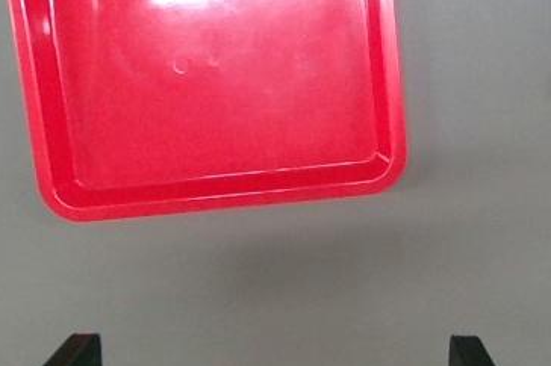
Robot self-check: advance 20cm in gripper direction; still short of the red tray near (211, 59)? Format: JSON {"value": true}
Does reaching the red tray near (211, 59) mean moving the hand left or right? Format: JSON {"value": "left"}
